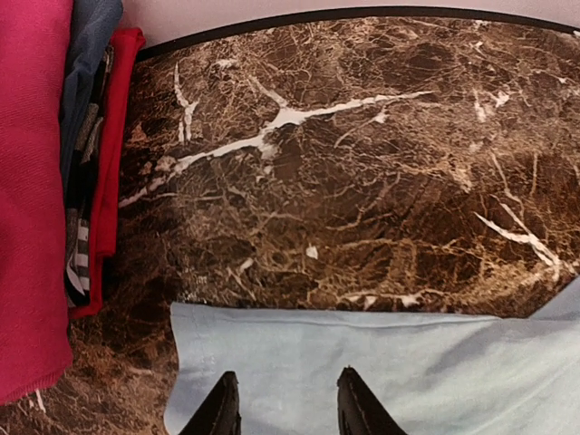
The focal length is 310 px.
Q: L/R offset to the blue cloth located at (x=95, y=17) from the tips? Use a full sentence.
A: I need to move sideways to line up with the blue cloth located at (x=95, y=17), and the move is 12.4 centimeters to the left.
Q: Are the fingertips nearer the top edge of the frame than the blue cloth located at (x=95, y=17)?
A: No.
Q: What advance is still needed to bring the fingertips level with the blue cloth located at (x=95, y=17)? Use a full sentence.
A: Projected onto the approach axis, the distance from the fingertips to the blue cloth located at (x=95, y=17) comes to 12.3 centimeters.
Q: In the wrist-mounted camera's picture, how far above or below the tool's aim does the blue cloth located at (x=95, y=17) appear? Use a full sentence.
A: To bring the jaws onto the blue cloth located at (x=95, y=17) vertically in the wrist view, the gripper should travel 14.6 centimeters up.
